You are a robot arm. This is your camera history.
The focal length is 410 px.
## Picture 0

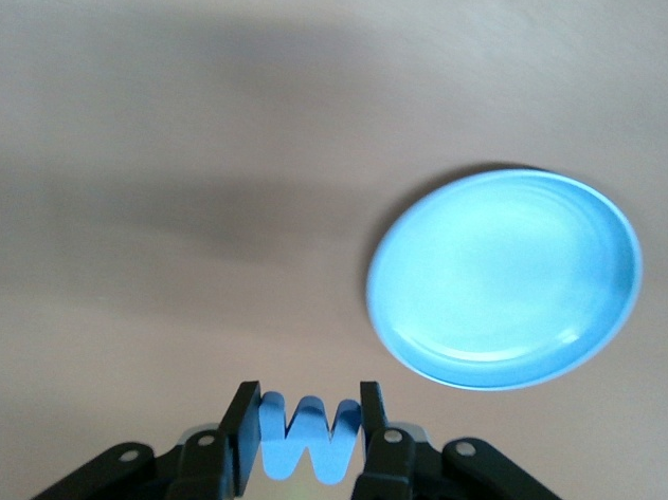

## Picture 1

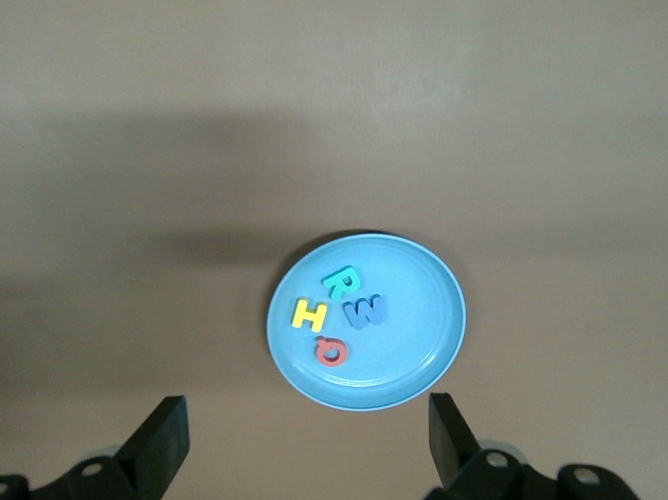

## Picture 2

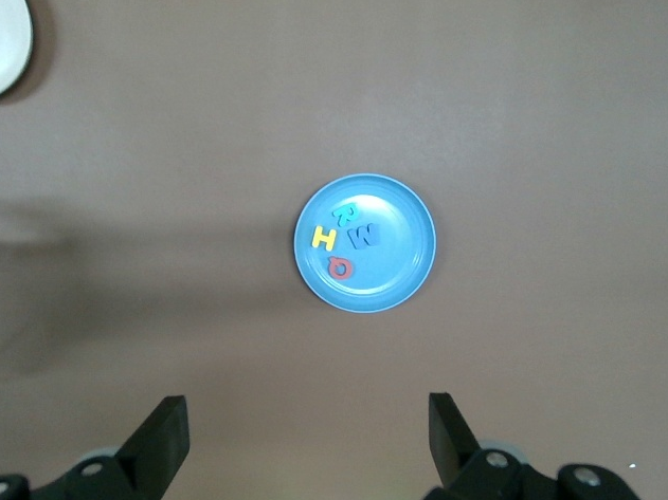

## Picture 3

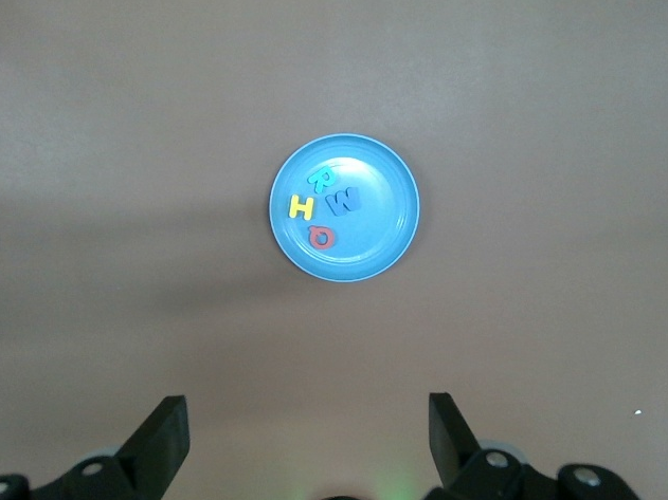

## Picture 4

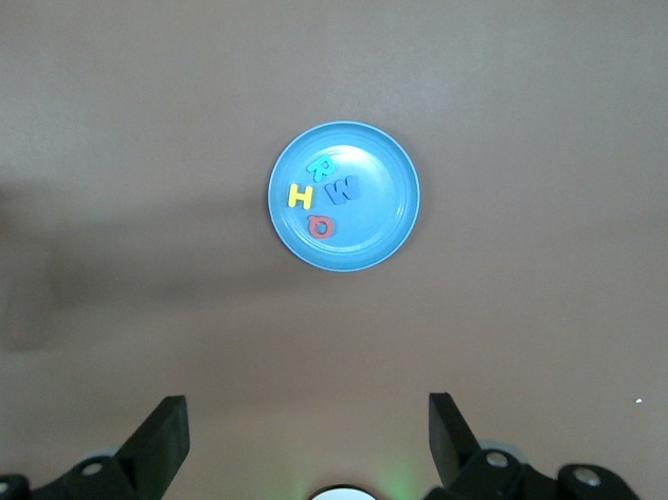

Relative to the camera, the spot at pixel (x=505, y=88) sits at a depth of 52.0 cm.
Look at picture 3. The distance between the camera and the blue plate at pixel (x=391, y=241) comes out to 55.9 cm.
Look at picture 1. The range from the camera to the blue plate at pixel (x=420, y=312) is 42.0 cm.
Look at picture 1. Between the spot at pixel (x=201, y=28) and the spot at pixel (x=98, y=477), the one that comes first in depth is the spot at pixel (x=98, y=477).
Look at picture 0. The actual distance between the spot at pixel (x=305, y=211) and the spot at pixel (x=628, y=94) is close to 23.0 cm.
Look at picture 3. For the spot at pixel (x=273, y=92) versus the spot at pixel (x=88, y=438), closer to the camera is the spot at pixel (x=273, y=92).
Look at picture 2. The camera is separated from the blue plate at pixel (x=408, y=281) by 58.7 cm.
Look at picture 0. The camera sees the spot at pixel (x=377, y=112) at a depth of 27.8 cm.
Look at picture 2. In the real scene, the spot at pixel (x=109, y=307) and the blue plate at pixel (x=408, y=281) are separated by 44.5 cm, point to point.
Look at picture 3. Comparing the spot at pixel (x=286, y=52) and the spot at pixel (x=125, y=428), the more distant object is the spot at pixel (x=125, y=428).
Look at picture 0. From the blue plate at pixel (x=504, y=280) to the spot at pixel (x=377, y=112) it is 16.4 cm.
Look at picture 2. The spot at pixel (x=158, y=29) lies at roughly 54.6 cm from the camera.
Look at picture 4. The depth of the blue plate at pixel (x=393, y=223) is 55.4 cm.
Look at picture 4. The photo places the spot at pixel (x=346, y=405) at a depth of 64.1 cm.
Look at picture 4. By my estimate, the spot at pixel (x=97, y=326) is 60.5 cm from the camera.
